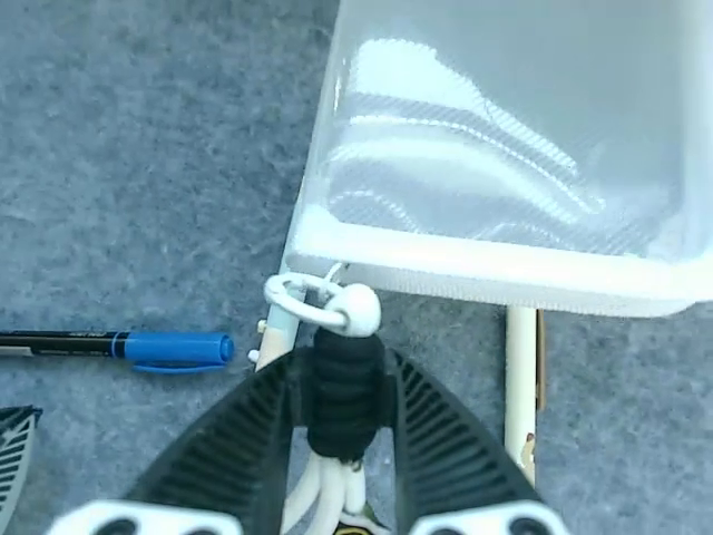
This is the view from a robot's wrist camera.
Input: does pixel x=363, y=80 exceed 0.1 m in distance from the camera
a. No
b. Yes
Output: b
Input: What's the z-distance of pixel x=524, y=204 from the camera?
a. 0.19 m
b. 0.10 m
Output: a
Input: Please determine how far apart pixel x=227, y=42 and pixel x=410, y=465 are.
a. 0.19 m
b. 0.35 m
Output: a
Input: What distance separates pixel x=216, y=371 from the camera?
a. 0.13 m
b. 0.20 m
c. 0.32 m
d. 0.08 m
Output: b
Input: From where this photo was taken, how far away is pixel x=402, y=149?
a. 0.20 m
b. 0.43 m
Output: a
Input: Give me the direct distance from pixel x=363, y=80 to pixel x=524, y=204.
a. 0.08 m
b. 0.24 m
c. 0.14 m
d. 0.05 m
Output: a
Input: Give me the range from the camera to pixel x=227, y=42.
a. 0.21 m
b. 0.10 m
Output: a
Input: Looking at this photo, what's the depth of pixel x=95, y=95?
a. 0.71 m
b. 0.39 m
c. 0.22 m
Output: c
